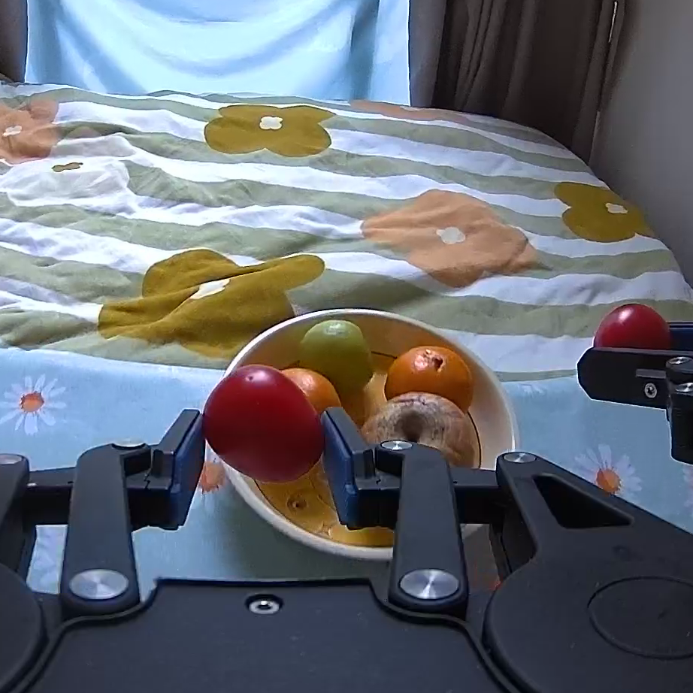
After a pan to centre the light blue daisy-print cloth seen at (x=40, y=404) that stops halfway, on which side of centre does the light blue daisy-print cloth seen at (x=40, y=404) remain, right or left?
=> Left
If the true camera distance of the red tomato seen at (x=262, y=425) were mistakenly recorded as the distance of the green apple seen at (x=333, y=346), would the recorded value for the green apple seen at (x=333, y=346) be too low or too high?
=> Too low
